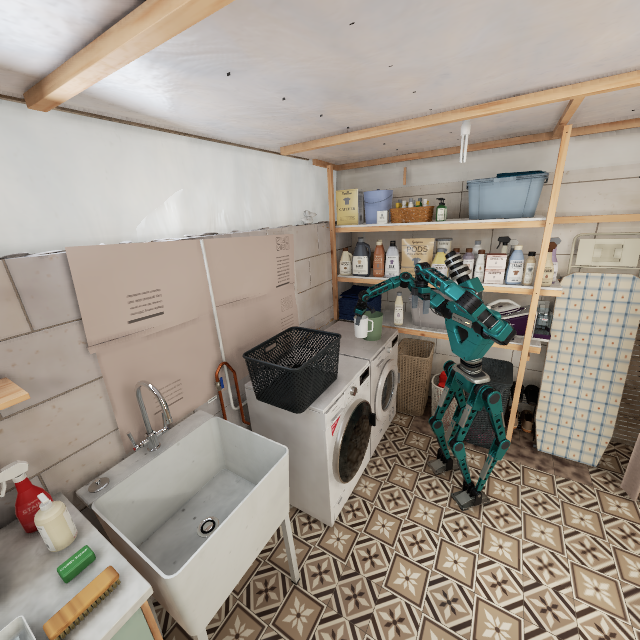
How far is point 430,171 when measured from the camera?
7.661 ft

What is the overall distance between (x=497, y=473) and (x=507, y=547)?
1.730 ft

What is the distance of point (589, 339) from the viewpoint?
200.6 centimetres

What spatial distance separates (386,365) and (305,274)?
923 mm

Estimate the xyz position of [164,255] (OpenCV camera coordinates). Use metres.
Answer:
(-0.684, -0.284, 1.303)

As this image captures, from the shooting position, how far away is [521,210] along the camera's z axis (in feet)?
6.114

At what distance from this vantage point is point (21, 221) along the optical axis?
1.023 meters

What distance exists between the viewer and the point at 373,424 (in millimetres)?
2029

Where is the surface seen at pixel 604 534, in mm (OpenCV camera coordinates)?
(1594, 1202, 1661)

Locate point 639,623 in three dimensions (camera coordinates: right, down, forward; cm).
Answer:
(141.0, 133.9, 130.8)

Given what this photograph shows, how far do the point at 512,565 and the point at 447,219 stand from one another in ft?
7.234

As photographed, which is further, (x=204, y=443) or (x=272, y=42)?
(x=204, y=443)

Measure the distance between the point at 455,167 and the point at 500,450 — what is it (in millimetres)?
1981

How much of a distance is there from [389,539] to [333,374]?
3.238 feet

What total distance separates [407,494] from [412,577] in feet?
1.592

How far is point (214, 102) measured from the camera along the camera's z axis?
110.2 centimetres

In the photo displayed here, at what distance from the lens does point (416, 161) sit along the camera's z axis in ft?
7.763

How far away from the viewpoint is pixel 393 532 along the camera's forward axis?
1740 millimetres

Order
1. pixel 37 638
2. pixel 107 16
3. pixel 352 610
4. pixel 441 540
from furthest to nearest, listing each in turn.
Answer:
pixel 441 540
pixel 352 610
pixel 37 638
pixel 107 16

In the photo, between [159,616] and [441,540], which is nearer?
[159,616]

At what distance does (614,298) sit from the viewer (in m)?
1.920

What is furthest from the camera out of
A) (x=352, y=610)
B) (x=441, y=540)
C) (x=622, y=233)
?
(x=622, y=233)

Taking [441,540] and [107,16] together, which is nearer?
[107,16]
